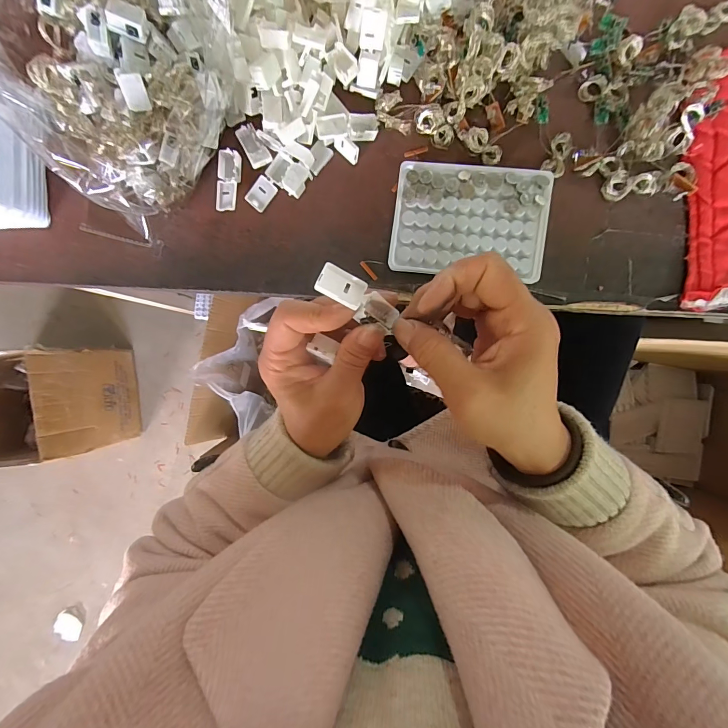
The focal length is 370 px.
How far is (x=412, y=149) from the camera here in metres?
0.339

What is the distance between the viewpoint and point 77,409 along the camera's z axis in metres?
0.922

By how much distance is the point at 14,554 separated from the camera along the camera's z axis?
3.978ft

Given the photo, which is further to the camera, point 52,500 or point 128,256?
point 52,500

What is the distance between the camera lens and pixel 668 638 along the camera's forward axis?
0.162 metres

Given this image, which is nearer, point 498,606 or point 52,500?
point 498,606

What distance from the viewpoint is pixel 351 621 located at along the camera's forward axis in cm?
18.9

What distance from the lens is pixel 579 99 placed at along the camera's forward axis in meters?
0.324

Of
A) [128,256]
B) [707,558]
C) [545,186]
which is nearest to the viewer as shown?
[707,558]

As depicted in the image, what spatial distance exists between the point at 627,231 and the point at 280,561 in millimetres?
380

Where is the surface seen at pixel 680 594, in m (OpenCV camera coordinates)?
(0.207, 0.150, 0.240)

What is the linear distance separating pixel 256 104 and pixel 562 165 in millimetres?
281

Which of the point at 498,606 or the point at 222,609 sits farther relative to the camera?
the point at 222,609

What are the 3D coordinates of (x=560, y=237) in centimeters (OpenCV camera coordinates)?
(17.5, -11.3, 32.8)

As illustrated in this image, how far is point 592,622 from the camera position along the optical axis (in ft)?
0.595

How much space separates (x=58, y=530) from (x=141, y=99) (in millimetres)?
1400

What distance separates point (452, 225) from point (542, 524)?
24.4cm

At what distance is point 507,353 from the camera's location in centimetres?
19.0

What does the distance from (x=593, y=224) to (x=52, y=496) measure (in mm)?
1578

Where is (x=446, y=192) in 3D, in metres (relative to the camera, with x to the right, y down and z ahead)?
(0.073, -0.150, 0.322)

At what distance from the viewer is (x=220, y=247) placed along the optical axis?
1.184 ft

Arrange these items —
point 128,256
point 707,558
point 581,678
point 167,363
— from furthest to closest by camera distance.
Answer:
point 167,363 > point 128,256 > point 707,558 > point 581,678

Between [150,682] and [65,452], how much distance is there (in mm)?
959
